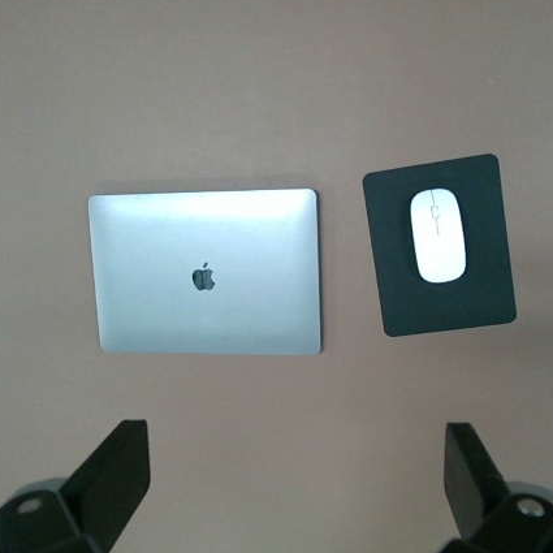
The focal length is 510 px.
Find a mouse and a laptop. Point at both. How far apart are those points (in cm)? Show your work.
Mouse: at (435, 210), depth: about 59.6 cm
Laptop: at (207, 272), depth: about 65.5 cm
Difference in the image plane: about 29.3 cm
Depth difference = 65.5 - 59.6 = 5.9 cm
Straight-line distance = sqrt(difference in the image plane^2 + depth difference^2) = sqrt(29.3^2 + 5.9^2) = 29.9 cm
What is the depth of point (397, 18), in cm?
59.9
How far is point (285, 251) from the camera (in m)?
0.64
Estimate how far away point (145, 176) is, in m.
0.66
